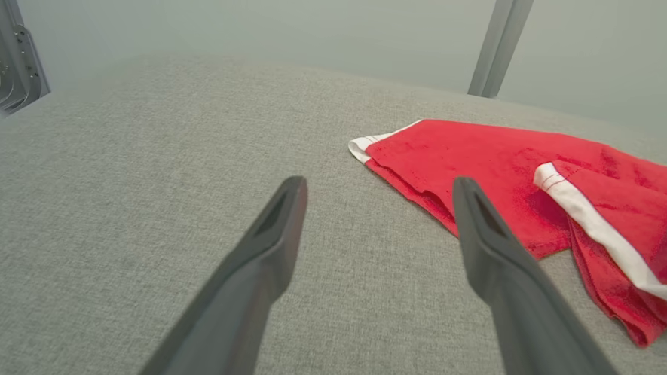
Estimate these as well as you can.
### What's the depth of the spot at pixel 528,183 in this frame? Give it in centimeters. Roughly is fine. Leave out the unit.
27

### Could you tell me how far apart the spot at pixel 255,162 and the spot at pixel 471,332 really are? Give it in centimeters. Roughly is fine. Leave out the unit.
19

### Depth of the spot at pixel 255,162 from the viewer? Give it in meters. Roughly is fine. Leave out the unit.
0.28

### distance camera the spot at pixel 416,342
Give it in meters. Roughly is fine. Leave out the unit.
0.19

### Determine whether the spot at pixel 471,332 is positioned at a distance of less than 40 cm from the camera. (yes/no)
yes

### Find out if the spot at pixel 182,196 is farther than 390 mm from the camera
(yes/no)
no

